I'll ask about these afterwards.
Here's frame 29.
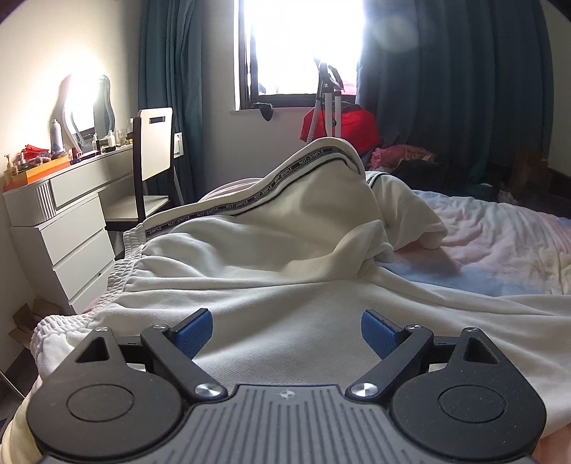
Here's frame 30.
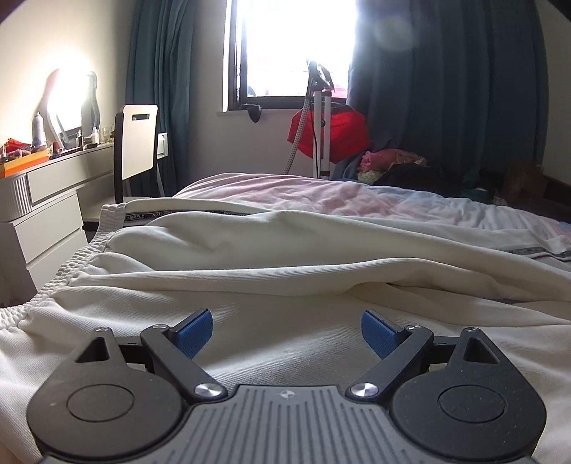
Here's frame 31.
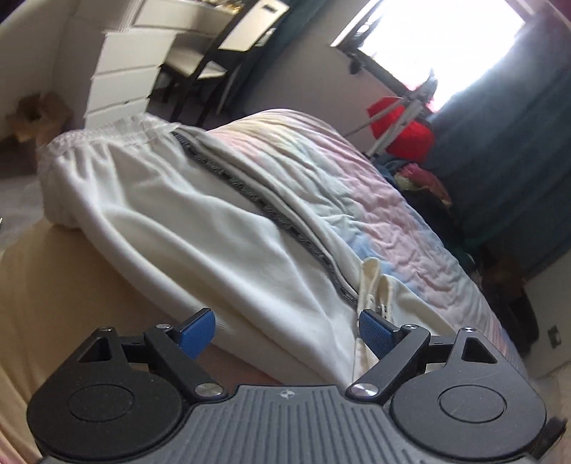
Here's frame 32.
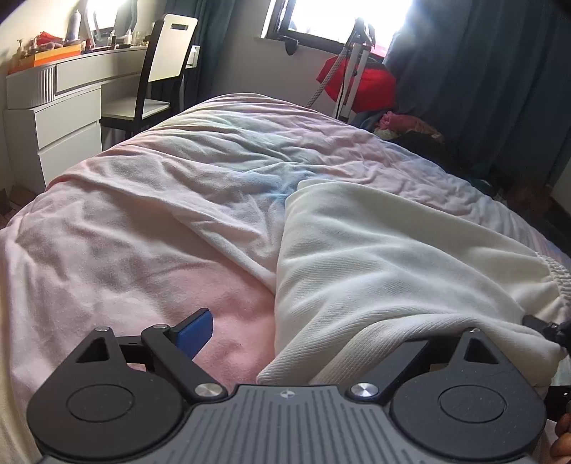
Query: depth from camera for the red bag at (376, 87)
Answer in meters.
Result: 1.11 meters
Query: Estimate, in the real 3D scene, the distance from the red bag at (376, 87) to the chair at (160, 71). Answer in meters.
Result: 1.10 meters
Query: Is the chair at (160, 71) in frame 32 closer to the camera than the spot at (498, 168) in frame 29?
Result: yes
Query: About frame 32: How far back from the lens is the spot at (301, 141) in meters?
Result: 0.46 meters
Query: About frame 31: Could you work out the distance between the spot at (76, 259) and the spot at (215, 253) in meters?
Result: 0.13 meters
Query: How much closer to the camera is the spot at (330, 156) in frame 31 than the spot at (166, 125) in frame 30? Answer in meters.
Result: 1.02 meters
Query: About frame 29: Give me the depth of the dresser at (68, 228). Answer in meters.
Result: 0.80 meters
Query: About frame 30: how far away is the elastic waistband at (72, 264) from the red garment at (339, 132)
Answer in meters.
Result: 1.26 meters
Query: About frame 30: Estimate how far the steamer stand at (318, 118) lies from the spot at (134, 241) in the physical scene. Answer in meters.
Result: 1.04 meters
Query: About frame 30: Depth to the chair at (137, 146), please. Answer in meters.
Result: 1.11 meters
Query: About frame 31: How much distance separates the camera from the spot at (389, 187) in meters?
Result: 0.72 meters
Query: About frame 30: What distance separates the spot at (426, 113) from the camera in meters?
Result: 1.35 meters
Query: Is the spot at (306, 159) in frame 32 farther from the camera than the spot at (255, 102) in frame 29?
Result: no
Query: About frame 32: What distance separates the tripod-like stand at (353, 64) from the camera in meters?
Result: 0.95 meters
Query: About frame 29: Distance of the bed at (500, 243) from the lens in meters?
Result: 0.43 meters
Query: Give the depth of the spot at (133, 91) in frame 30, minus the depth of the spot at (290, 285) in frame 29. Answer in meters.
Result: 1.22 meters
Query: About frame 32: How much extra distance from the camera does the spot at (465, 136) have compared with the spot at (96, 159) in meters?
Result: 1.07 meters
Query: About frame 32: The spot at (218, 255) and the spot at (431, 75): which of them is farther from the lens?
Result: the spot at (431, 75)
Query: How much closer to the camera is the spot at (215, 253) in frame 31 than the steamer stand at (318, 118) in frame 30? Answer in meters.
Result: 0.84 meters
